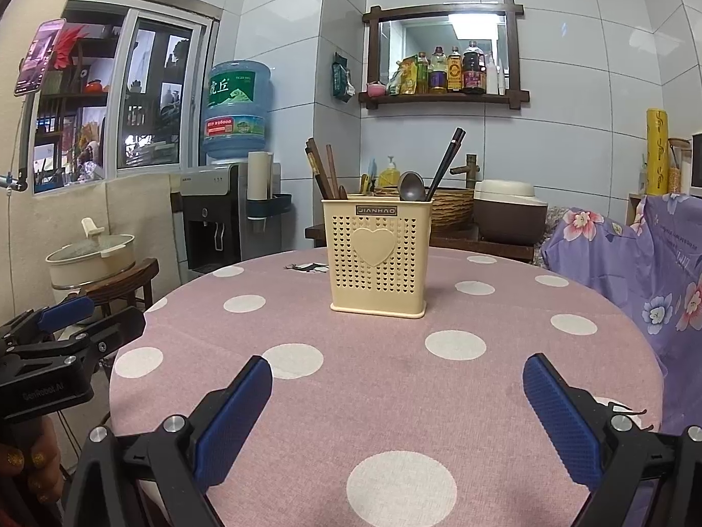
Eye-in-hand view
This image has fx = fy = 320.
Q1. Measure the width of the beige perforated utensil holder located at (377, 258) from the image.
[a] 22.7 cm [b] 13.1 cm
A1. [b]

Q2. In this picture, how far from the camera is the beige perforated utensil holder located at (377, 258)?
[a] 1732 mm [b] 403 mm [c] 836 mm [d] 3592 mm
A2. [b]

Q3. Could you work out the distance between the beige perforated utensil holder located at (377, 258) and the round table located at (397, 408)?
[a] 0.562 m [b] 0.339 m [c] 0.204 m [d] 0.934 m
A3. [c]

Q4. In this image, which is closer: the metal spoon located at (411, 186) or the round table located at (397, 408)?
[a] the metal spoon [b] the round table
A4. [b]

